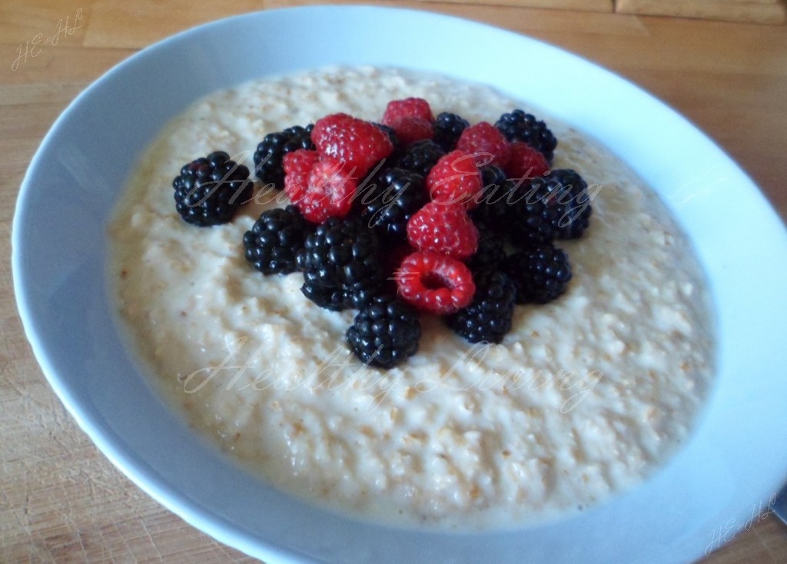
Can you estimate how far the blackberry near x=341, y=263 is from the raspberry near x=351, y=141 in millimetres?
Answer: The distance separating the raspberry near x=351, y=141 and the blackberry near x=341, y=263 is roughly 39 mm.
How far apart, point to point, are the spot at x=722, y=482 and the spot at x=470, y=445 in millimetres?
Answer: The straight-line distance between the spot at x=722, y=482 and the spot at x=470, y=445 is 65 mm.
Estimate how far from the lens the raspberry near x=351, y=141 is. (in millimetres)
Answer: The distance between the camera and the raspberry near x=351, y=141 comes out to 233 mm.
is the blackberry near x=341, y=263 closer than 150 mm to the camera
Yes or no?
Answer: no
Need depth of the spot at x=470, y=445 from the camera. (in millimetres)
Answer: The image puts the spot at x=470, y=445 at a depth of 210 mm.
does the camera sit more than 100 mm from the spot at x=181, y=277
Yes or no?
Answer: yes
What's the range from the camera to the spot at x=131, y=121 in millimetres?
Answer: The spot at x=131, y=121 lies at roughly 270 mm from the camera.
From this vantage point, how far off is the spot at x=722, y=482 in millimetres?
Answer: The distance from the camera to the spot at x=722, y=482 is 211 mm.
